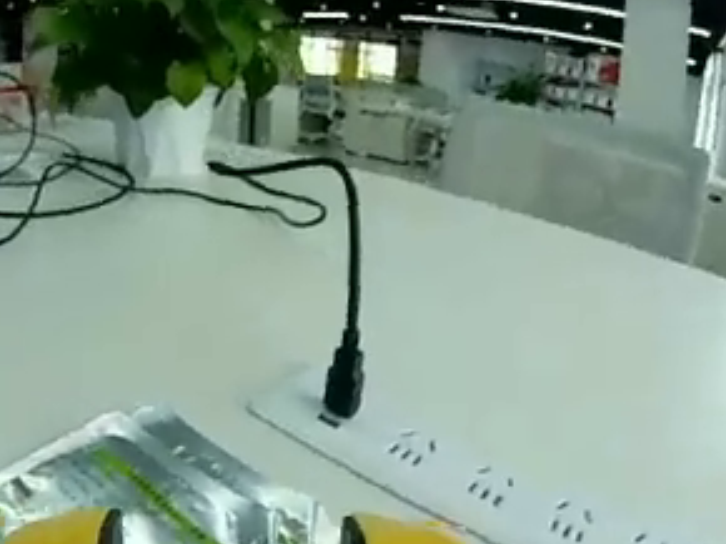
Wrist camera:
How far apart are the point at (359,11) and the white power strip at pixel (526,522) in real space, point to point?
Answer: Roughly 584.1 cm.
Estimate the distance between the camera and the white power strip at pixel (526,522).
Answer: Roughly 20.5 cm.
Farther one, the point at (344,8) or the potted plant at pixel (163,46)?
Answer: The point at (344,8).
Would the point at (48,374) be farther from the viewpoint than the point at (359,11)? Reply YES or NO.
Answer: NO.
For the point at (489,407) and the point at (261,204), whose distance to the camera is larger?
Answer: The point at (261,204).
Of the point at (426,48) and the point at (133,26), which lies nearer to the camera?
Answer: The point at (133,26).
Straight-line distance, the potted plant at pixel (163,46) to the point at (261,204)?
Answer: Roughly 23.1 cm.
